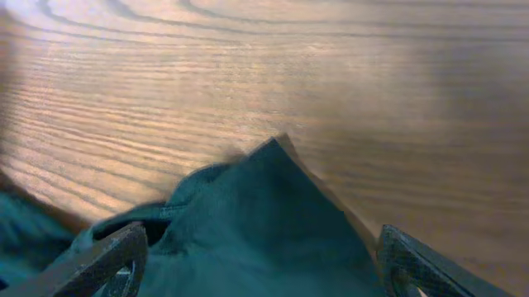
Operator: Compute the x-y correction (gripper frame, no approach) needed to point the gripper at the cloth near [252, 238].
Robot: 0.6 cm to the left / 5.4 cm down
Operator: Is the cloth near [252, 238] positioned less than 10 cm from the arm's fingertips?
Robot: yes
